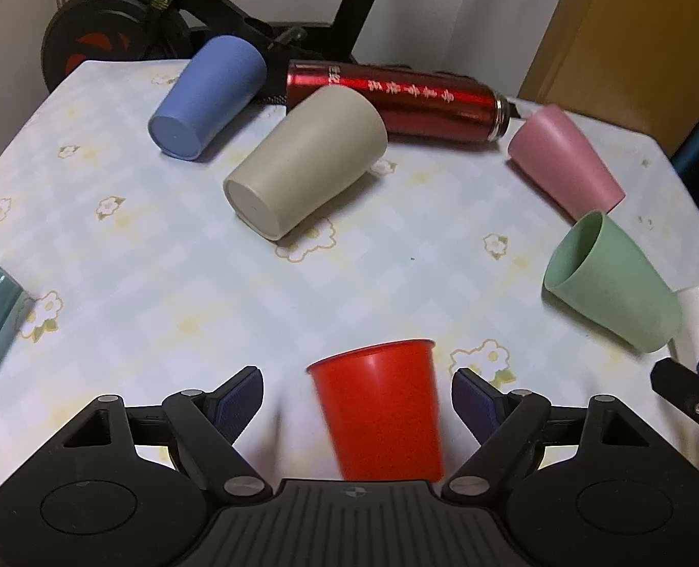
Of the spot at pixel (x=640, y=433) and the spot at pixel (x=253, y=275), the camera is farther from the spot at pixel (x=253, y=275).
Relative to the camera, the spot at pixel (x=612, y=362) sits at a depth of 23 centimeters.
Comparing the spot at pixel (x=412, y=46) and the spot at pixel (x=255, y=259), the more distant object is the spot at pixel (x=412, y=46).
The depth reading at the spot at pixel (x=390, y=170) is 30 centimeters.
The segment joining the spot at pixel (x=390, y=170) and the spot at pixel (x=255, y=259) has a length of 13 centimeters.
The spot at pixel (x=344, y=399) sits 15 centimeters from the camera.
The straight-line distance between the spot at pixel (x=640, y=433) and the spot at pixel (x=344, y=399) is 11 centimeters.
